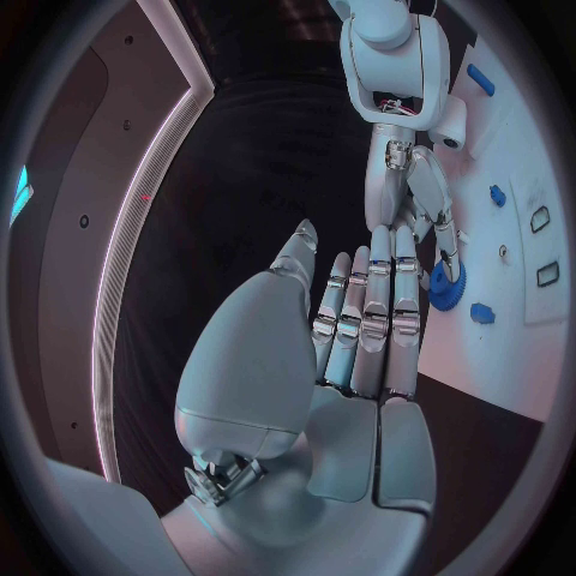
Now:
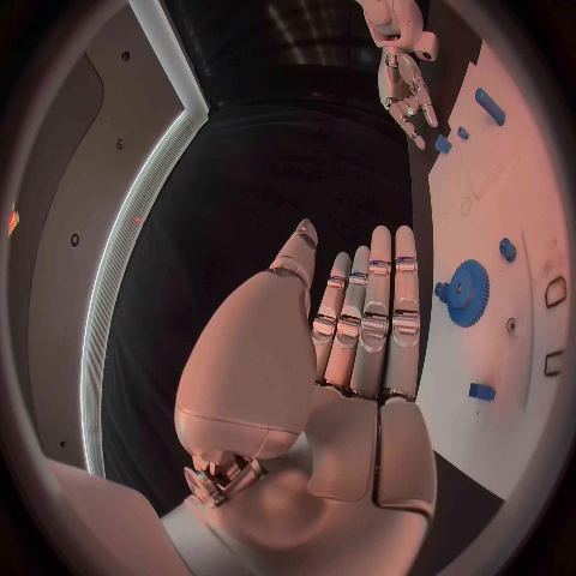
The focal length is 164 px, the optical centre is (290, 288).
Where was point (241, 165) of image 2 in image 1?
[249, 140]
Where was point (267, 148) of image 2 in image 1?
[274, 124]
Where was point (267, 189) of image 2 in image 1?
[275, 163]
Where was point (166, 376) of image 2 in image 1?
[177, 347]
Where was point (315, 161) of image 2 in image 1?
[322, 136]
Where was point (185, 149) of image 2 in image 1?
[191, 128]
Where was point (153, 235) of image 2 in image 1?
[161, 213]
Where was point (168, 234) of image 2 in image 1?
[177, 211]
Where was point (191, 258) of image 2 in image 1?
[201, 232]
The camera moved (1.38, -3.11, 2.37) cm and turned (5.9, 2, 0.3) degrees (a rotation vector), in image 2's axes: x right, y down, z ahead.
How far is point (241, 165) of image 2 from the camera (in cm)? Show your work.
Same point in image 1: (249, 140)
Lens distortion: too large to triangulate
Depth ≈ 82.3 cm
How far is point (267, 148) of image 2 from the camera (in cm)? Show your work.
Same point in image 1: (274, 124)
Lens distortion: too large to triangulate
Depth ≈ 83.0 cm
